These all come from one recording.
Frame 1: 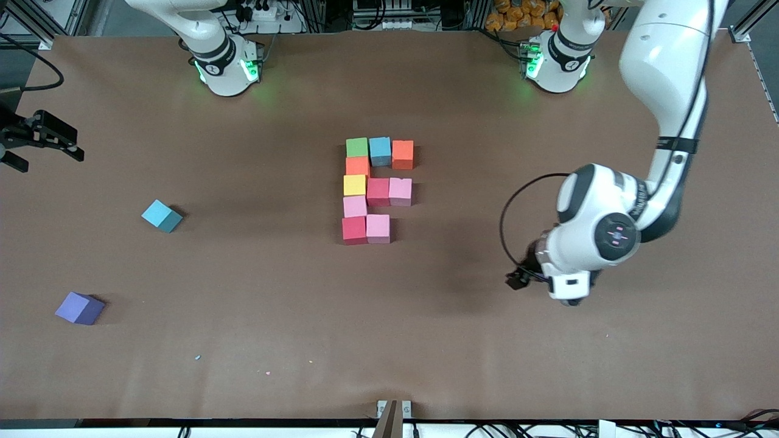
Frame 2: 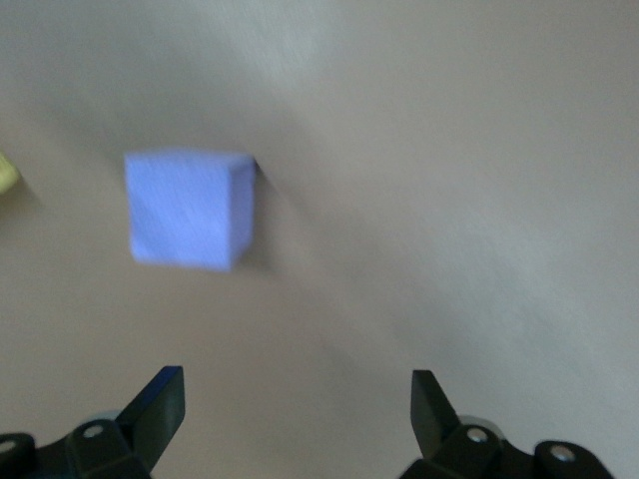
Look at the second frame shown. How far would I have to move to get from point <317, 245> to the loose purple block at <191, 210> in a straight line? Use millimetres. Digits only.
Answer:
98
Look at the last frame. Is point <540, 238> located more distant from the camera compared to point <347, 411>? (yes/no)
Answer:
no
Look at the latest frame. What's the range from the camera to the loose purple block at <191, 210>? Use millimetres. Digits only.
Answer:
216
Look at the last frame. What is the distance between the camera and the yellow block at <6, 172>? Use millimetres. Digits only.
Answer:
269
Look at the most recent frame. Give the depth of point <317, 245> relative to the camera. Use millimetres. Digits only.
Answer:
282
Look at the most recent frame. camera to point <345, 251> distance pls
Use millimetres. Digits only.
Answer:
282
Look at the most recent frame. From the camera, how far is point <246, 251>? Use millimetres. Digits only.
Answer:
286
